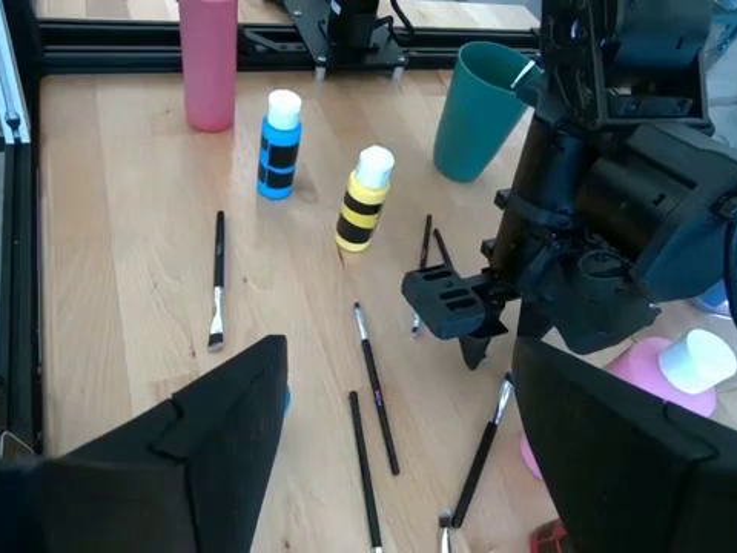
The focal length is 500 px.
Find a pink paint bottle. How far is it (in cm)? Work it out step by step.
Location: (209, 46)
Endpoints: (183, 66), (235, 66)
Size in the image = 235 - 183 = 52 px
Physical size ≈ 4.7 cm
Distance = focal length · physical size / size in the image = 500 · 4.7 / 52 = 45.2 cm
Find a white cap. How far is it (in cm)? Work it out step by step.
Location: (696, 361)
Endpoints: (670, 380), (725, 344)
Size in the image = √((725 - 670)² + (380 - 344)²) = 66 px
Physical size ≈ 3.2 cm
Distance = focal length · physical size / size in the image = 500 · 3.2 / 66 = 24.2 cm
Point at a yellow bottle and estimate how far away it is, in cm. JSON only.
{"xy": [369, 185], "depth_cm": 39.2}
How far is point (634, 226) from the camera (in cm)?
24.6
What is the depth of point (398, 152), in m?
0.554
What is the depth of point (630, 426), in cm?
6.8
